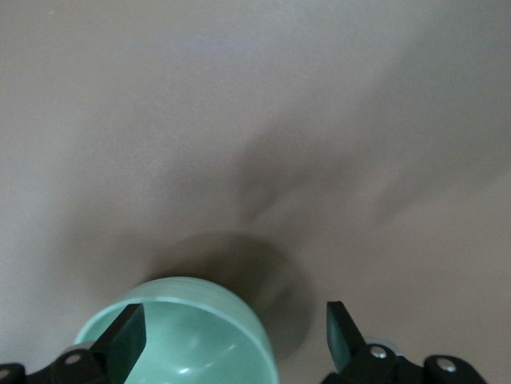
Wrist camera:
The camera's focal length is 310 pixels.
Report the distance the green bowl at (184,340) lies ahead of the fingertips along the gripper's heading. ~6.6 centimeters
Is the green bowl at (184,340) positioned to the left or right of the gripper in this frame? left
